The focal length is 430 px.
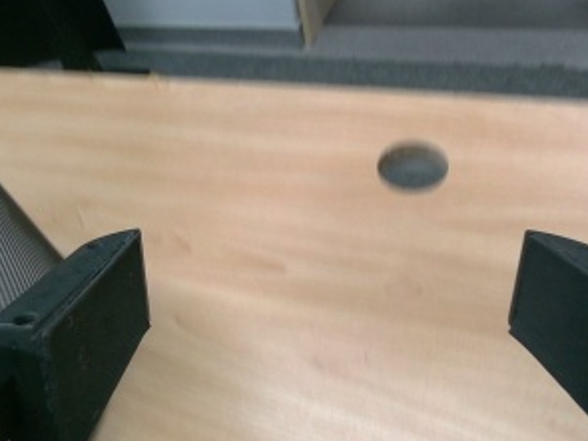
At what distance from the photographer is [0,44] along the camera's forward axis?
1.380m

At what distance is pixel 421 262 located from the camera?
10.46 inches

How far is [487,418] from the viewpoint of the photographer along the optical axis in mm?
209

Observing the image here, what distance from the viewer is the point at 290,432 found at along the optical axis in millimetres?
220

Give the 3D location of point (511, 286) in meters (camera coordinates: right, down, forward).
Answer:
(0.123, 0.037, 0.246)

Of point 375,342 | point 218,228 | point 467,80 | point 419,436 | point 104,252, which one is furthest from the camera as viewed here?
point 467,80

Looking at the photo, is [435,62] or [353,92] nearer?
[353,92]

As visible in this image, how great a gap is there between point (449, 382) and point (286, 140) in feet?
0.716

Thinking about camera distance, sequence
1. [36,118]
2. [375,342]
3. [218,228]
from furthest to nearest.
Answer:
[36,118]
[218,228]
[375,342]

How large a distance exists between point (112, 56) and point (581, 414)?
1.832m

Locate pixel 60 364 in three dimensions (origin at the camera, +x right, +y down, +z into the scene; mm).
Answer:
(-34, 21, 62)

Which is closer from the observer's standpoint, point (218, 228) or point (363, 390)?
point (363, 390)

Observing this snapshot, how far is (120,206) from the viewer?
34.3 centimetres

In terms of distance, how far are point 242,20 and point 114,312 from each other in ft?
5.578

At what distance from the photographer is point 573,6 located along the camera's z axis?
140.8 centimetres

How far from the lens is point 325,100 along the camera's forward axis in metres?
0.380

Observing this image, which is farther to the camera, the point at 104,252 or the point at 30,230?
the point at 30,230

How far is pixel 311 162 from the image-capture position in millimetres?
336

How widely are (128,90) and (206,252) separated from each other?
245 millimetres

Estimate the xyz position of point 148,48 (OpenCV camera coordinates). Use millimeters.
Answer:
(-593, -699, 1755)

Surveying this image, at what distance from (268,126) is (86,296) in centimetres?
31.7

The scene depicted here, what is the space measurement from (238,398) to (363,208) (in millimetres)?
146

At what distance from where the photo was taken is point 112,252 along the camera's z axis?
8.2cm
